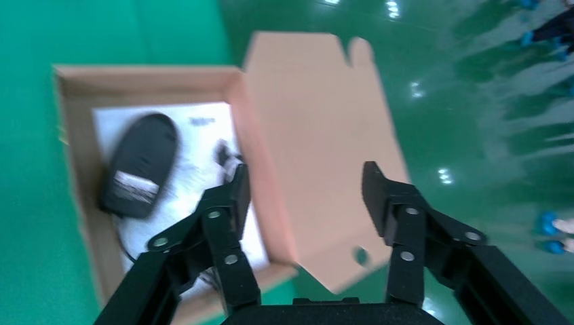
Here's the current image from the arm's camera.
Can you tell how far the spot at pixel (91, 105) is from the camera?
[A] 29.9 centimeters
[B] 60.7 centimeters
[A] 29.9 centimeters
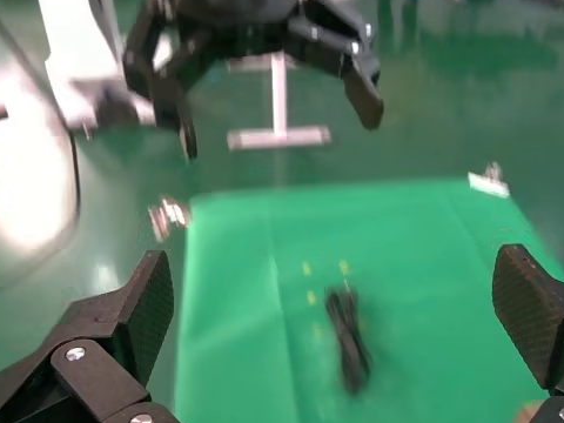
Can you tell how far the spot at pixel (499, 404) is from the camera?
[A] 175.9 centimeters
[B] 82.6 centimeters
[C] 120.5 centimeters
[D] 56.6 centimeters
[D] 56.6 centimeters
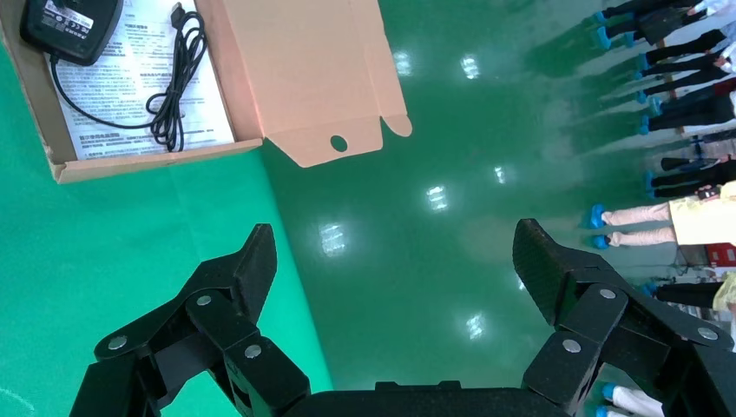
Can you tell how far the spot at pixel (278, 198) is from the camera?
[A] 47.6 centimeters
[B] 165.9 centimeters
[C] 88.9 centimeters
[A] 47.6 centimeters
